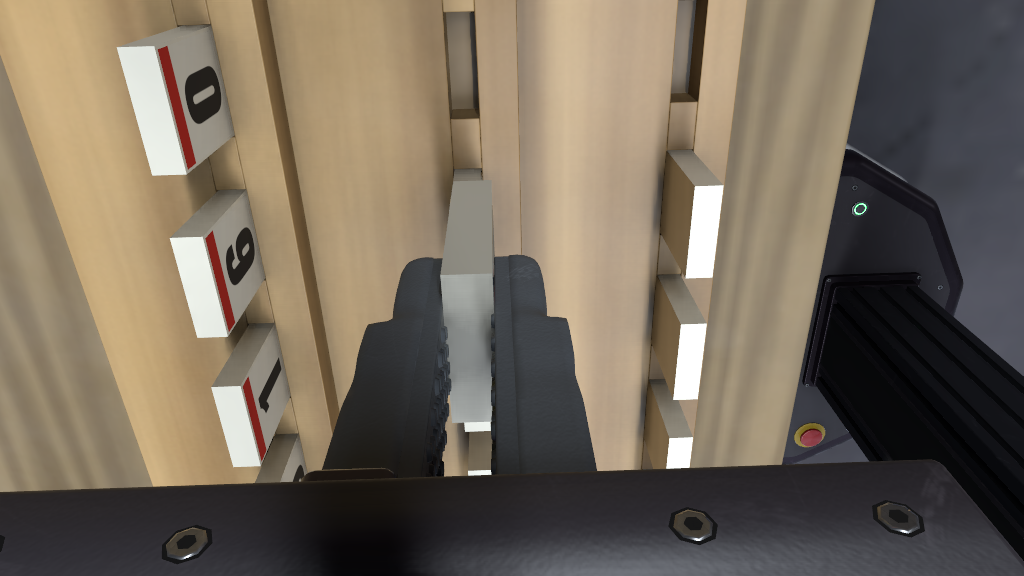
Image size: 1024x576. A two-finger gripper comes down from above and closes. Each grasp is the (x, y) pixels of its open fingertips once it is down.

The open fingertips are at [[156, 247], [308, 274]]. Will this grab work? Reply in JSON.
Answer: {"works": true}

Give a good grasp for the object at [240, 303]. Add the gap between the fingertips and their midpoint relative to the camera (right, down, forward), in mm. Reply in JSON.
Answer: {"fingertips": [[174, 224], [284, 282]], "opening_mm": 42, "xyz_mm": [-101, -12, 249]}

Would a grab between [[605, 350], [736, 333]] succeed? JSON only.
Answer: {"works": true}

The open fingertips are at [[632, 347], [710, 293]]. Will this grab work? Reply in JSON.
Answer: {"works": true}

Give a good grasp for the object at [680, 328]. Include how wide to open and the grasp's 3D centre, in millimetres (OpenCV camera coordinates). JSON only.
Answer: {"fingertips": [[633, 325], [709, 322]], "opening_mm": 34, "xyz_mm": [70, 16, 302]}

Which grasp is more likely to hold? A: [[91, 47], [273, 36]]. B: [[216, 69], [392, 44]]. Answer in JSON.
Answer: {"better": "A", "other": "finger_hits_object"}

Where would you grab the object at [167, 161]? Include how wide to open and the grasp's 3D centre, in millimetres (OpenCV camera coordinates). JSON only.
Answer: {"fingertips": [[110, 83], [273, 87]], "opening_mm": 51, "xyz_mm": [-102, -65, 221]}

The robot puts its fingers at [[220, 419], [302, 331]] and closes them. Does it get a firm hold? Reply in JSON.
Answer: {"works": true}

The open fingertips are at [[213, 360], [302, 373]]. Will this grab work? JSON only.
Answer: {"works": true}

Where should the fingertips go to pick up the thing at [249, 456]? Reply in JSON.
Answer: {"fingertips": [[201, 371], [319, 376]]}

